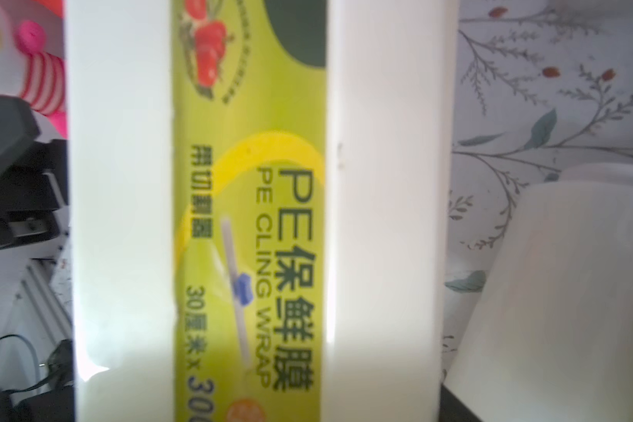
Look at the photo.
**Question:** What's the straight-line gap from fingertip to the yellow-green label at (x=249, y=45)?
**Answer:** 95 millimeters

